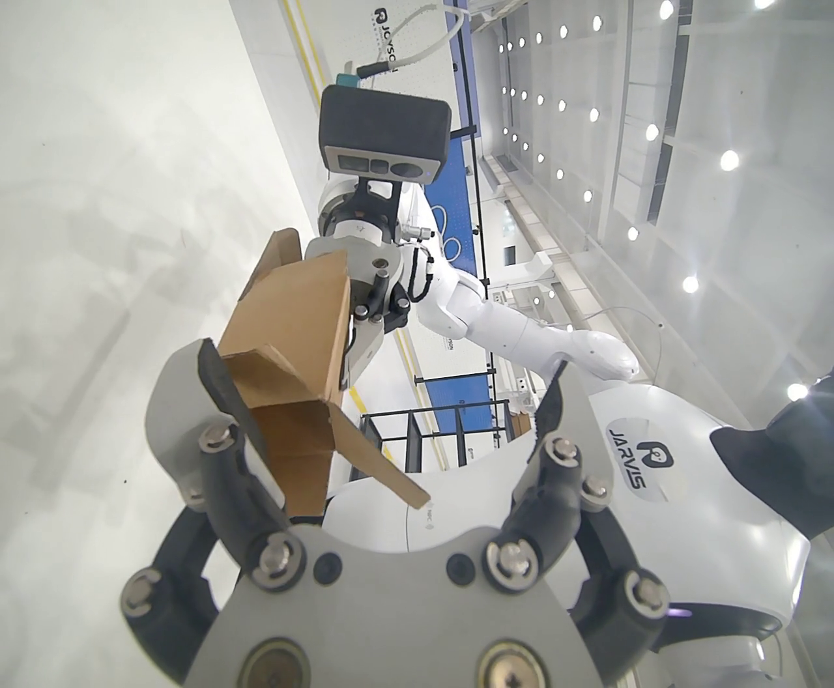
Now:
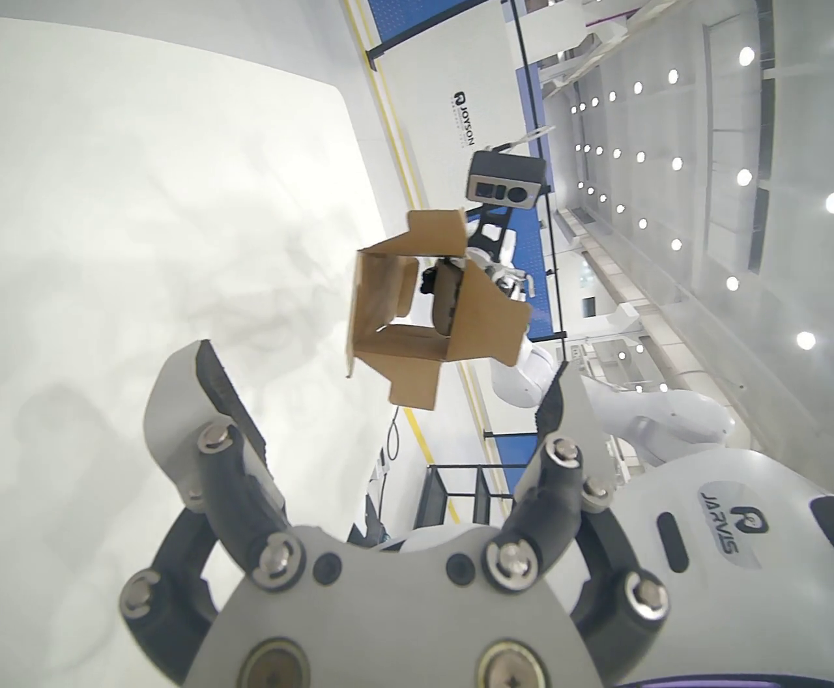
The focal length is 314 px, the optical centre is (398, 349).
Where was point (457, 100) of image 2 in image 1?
[378, 18]
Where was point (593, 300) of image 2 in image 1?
[513, 248]
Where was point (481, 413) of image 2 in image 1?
[411, 360]
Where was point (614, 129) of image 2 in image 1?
[539, 74]
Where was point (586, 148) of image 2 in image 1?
[512, 92]
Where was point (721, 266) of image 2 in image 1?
[624, 218]
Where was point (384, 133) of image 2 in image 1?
[295, 50]
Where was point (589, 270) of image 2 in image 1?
[511, 219]
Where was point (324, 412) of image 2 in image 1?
hidden
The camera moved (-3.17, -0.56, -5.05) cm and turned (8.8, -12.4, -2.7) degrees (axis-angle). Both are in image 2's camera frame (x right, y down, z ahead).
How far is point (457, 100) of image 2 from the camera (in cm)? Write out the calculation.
Same point in image 1: (378, 18)
Lens distortion: too large to triangulate
Estimated depth ≈ 243.9 cm
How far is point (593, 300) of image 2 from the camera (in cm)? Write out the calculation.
Same point in image 1: (513, 248)
Lens distortion: small
Corrected for the turn = (513, 248) rotated by (-8.8, 12.4, 2.7) degrees = (596, 299)
Parallax in x = 596 - 593 = 3 px, too small to triangulate
Estimated depth ≈ 564.6 cm
